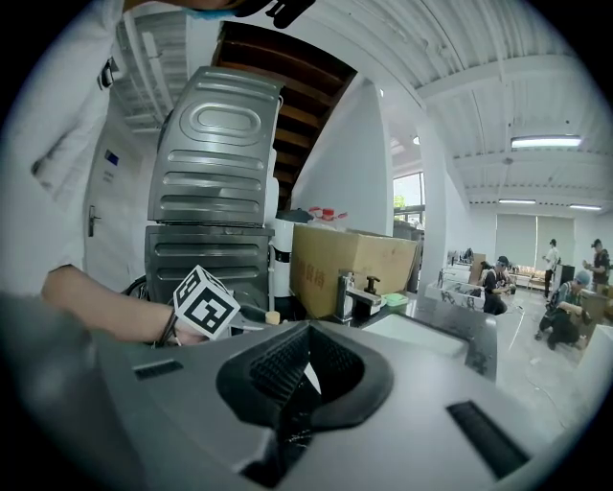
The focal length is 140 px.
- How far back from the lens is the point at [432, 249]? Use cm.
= 128.1
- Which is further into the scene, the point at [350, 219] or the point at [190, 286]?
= point at [350, 219]
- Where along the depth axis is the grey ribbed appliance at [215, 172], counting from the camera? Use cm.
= 46.9
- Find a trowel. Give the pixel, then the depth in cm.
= trowel not visible
